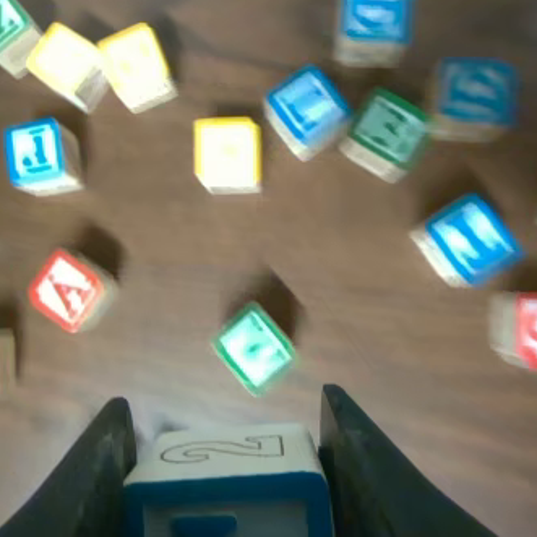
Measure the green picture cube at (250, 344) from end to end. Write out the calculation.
Actual size ≈ 3.4 cm
Endpoints: (231, 322), (278, 375)
Size in pixels = √((278 - 231)² + (375 - 322)²) = 71 px
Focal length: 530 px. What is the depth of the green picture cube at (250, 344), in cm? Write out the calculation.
Distance = focal length × actual size / size in pixels = 530 × 3.4 / 71 = 25.4 cm
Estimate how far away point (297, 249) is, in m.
0.286
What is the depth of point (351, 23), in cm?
26.3
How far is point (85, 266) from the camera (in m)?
0.270
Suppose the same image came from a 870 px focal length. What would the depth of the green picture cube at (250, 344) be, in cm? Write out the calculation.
Distance = focal length × actual size / size in pixels = 870 × 3.4 / 71 = 41.7 cm
